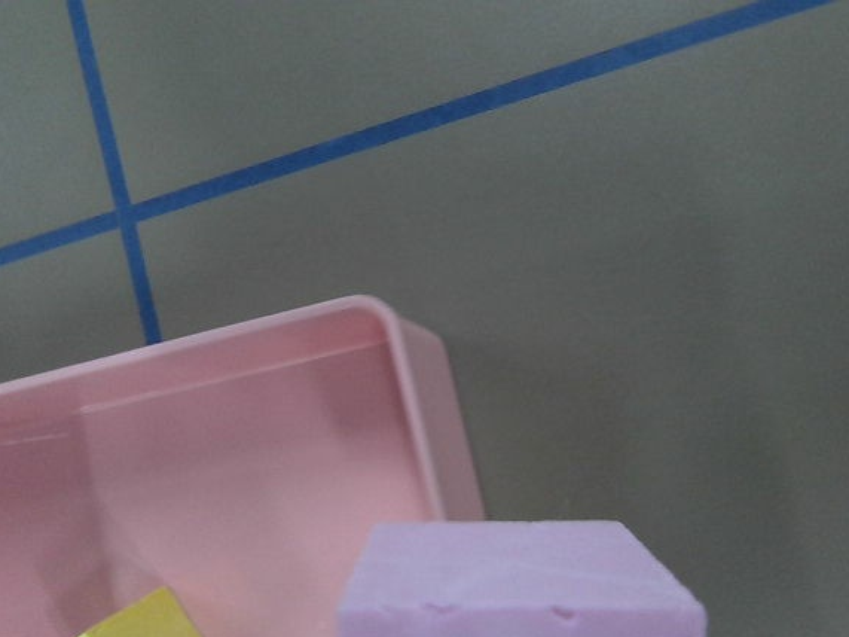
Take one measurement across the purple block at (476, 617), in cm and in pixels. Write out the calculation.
Physical span ≈ 5.2 cm
Opposite edges: (339, 617), (705, 617)
Span in the image = 705 − 339 = 366 px
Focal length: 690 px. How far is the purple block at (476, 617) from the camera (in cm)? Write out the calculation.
Distance = focal length × physical span / span in the image = 690 × 5.2 / 366 = 9.8 cm
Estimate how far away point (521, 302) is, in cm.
32.7
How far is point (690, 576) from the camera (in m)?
0.315
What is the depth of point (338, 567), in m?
0.348
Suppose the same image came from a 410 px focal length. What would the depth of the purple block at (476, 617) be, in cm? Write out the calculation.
Distance = focal length × physical span / span in the image = 410 × 5.2 / 366 = 5.8 cm
